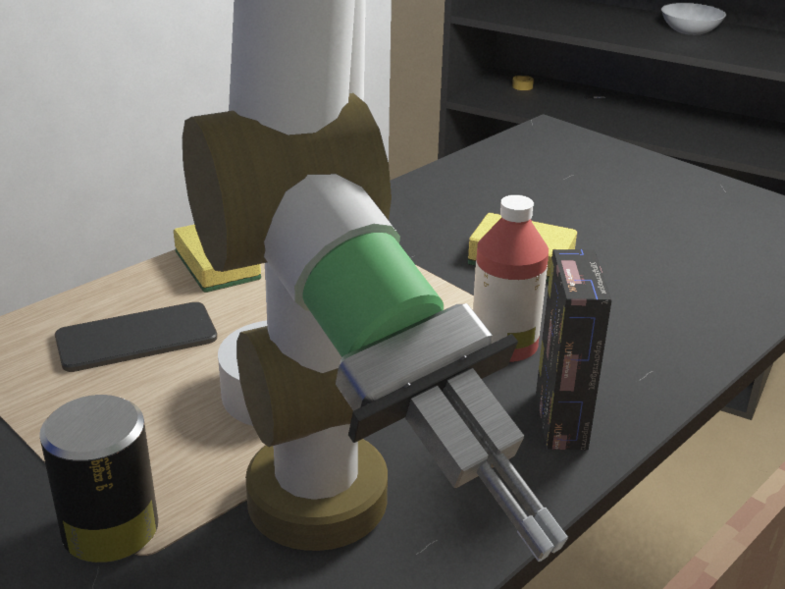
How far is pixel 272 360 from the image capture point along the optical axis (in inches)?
27.91

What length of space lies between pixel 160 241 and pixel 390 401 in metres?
1.132

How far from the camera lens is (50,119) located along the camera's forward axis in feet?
4.373

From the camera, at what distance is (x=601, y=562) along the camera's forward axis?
1.894 meters

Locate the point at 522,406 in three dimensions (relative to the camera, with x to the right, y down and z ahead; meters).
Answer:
(0.121, 0.105, 0.942)

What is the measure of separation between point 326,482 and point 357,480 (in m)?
0.034

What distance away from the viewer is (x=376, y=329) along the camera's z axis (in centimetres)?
49.5

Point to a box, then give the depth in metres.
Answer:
(572, 348), 0.833 metres

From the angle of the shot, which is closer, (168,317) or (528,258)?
(528,258)

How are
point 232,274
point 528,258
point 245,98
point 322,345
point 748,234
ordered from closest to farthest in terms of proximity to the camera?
point 245,98 → point 322,345 → point 528,258 → point 232,274 → point 748,234

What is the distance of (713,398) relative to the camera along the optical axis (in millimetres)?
960

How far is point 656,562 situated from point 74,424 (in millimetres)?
1431

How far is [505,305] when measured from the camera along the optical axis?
3.169 ft

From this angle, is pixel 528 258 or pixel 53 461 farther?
pixel 528 258

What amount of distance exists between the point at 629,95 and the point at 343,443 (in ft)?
5.733

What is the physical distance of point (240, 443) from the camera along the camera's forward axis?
0.888 m

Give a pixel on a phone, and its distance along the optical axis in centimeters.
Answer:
[133,336], 101.2 centimeters

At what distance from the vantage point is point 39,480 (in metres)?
0.846

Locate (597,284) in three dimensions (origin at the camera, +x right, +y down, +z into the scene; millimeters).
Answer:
(168, -8, 828)
